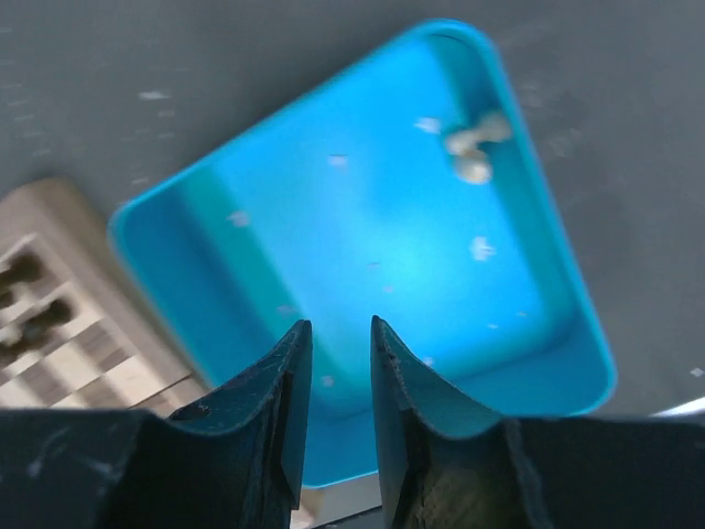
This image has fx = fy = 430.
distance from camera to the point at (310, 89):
9 inches
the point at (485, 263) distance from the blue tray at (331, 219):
4 inches
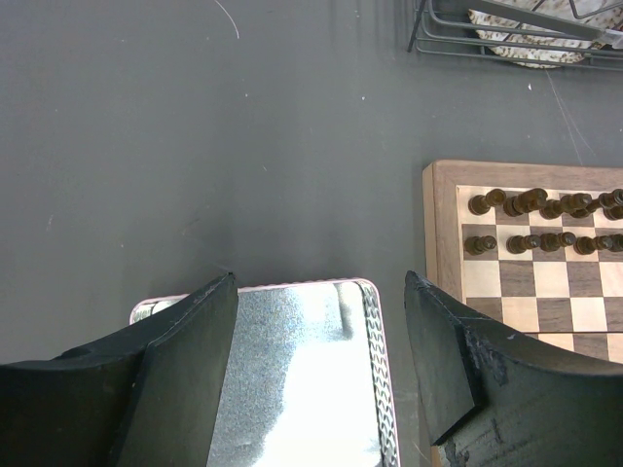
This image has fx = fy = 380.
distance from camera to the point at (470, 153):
14 inches
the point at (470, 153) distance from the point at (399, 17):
6 inches
